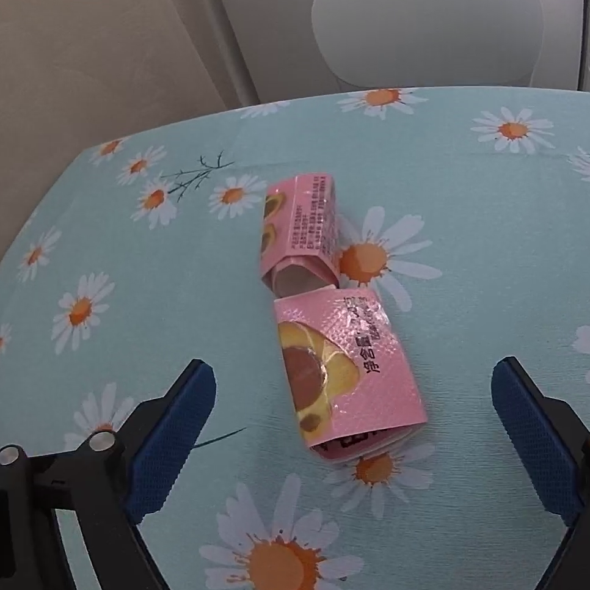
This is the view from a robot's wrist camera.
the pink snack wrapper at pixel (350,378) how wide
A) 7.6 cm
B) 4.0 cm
B
